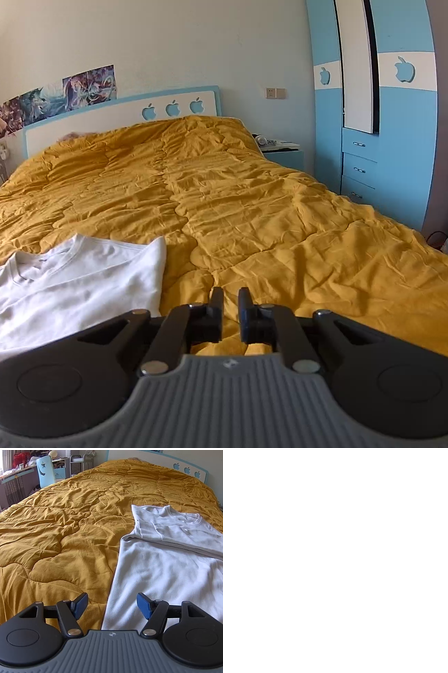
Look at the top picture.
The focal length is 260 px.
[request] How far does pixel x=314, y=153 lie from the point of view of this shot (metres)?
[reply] 2.092m.
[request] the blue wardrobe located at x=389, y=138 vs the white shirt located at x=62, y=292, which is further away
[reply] The blue wardrobe.
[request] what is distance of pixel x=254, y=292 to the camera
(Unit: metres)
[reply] 0.303m.
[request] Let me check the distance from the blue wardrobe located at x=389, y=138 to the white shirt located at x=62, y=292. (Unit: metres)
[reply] 1.612m.
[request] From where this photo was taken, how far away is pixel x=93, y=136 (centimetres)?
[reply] 140.2cm.
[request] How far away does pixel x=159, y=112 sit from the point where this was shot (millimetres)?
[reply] 1677mm.
